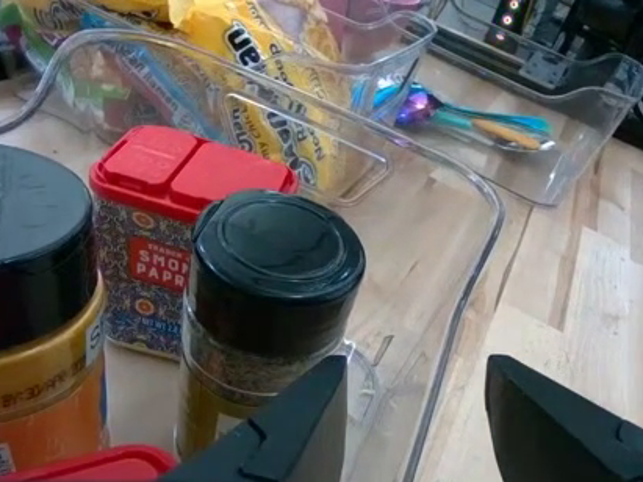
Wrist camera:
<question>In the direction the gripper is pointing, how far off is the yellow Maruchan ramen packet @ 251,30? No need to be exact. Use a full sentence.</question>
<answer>The remaining forward travel before the fingers are even with the yellow Maruchan ramen packet @ 251,30 is 8 inches.</answer>
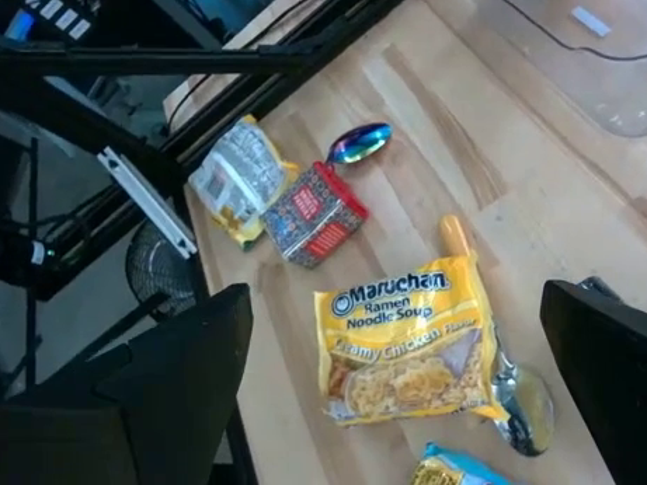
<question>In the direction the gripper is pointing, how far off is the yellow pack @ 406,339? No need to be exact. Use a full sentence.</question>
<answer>The remaining forward travel before the fingers are even with the yellow pack @ 406,339 is 7 inches.</answer>
